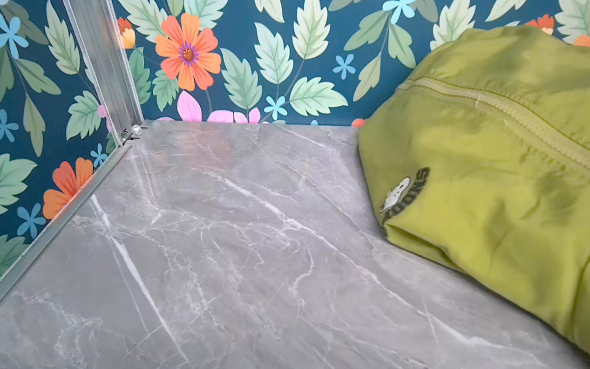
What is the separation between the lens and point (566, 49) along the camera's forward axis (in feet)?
1.076

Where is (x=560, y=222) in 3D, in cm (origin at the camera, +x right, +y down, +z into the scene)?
(15.9, 2.3, 19.8)

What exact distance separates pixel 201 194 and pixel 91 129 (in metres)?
0.230

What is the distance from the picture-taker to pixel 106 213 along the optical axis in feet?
0.917

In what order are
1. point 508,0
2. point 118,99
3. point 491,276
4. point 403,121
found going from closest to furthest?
point 491,276 → point 403,121 → point 508,0 → point 118,99

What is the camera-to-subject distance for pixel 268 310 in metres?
0.205

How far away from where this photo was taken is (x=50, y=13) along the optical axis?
349mm

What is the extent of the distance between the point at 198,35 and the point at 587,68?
0.407m

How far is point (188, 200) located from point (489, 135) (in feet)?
0.852

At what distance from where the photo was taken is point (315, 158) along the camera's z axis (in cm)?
35.9

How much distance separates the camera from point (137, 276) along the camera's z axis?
0.733ft

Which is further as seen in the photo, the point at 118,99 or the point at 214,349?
the point at 118,99

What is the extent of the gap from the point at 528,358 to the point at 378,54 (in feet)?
1.105

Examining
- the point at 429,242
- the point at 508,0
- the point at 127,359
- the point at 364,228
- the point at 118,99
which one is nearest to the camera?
the point at 127,359

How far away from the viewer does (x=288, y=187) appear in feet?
1.037

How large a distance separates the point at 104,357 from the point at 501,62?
15.48 inches

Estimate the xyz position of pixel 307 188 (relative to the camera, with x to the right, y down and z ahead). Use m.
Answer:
(0.010, 0.005, 0.315)

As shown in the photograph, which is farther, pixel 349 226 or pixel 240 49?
pixel 240 49

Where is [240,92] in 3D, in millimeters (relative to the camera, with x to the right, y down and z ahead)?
(-78, -118, 446)

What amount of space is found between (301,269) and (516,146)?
17.7 centimetres

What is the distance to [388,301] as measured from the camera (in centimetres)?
21.4

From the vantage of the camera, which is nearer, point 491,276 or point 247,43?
point 491,276

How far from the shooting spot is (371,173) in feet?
1.004
